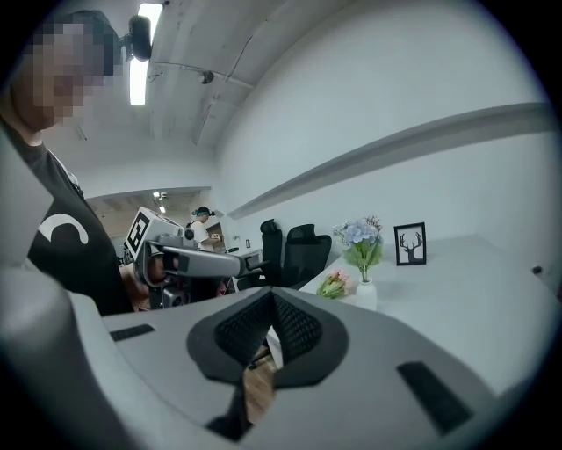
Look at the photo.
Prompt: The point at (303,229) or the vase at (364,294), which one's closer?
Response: the vase at (364,294)

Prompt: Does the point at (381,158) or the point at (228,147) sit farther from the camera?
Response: the point at (228,147)

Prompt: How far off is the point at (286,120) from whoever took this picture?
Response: about 1.158 meters

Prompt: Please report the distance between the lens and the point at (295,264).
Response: about 1.172 meters

